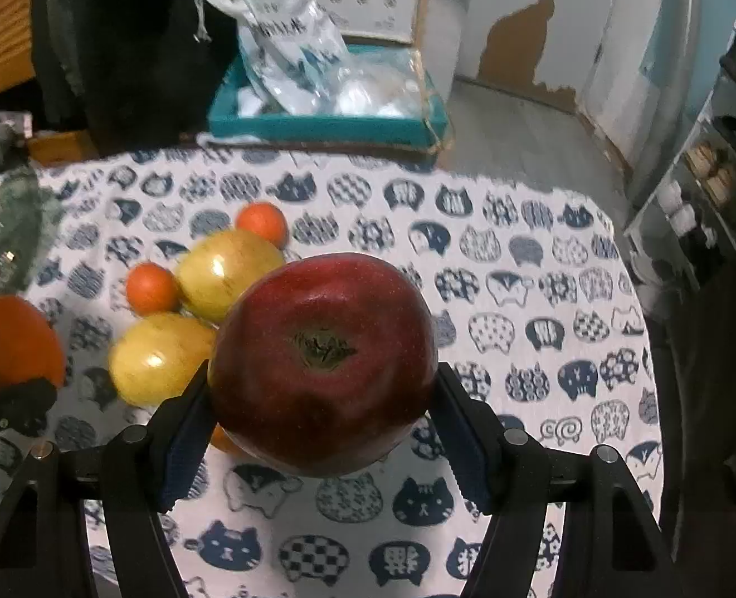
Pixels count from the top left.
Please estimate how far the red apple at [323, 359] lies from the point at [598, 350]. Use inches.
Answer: 11.2 inches
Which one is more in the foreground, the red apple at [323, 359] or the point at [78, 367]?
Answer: The red apple at [323, 359]
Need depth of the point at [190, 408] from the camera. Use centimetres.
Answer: 7.9 centimetres
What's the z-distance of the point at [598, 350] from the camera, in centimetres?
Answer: 25.5 centimetres
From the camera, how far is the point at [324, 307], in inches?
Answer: 3.2 inches
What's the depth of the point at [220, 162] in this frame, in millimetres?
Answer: 312 millimetres
